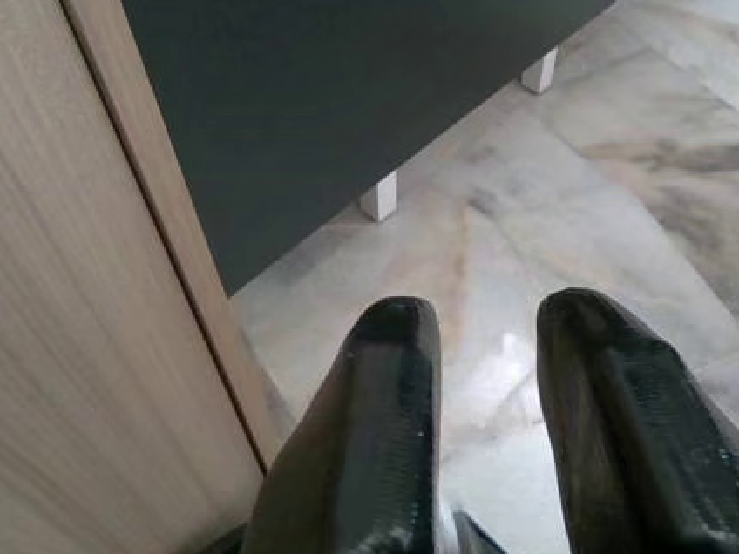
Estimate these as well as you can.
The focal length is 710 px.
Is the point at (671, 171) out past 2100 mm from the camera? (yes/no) No.
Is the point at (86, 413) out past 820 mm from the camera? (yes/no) No.
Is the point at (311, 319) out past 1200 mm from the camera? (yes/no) No.
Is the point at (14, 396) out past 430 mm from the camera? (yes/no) No.
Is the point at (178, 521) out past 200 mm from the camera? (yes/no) Yes.
